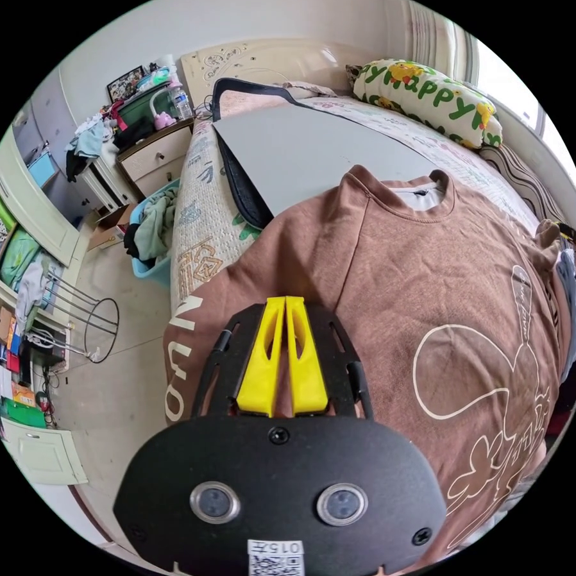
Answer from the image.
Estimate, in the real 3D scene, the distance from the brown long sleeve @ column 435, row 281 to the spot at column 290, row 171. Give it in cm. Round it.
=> 27cm
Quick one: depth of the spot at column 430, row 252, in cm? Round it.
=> 17cm
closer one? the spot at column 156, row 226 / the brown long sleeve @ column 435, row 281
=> The brown long sleeve @ column 435, row 281
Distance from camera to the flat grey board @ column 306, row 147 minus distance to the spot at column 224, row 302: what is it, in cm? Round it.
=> 15cm
